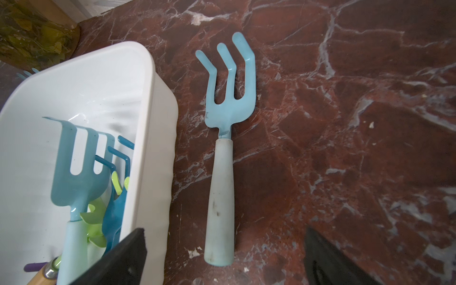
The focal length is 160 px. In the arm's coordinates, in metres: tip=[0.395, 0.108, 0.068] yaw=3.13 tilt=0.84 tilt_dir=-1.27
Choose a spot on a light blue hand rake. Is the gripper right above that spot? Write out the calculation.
Light blue hand rake: at (228, 113)
Spot straight below the gripper: (244, 222)
Error right in the image ≈ -0.012 m
Error up in the image ≈ 0.104 m
Image right, in the arm's axes = (cos(yaw), sin(yaw)) = (cos(3.13), sin(3.13)) = (-1.000, 0.012)
Image up, in the arm's axes = (-sin(yaw), cos(yaw)) = (-0.012, -1.000)
Move = error right × image right + error up × image up = -0.012 × (-1.000, 0.012) + 0.104 × (-0.012, -1.000) = (0.011, -0.104) m
Target = tip + move = (0.395, 0.108) + (0.011, -0.104) = (0.406, 0.004) m
Distance to move = √(0.011² + (-0.104)²) = 0.105 m
Lined up (within 0.02 m)? 0.105 ≥ 0.02, so no
